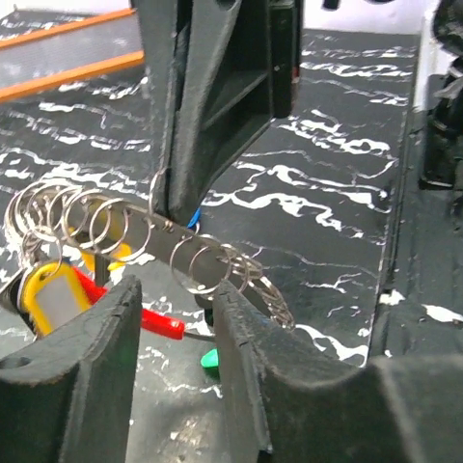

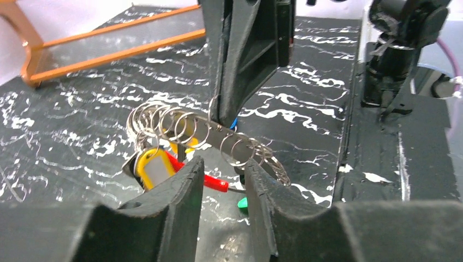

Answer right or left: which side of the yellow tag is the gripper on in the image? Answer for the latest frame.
right
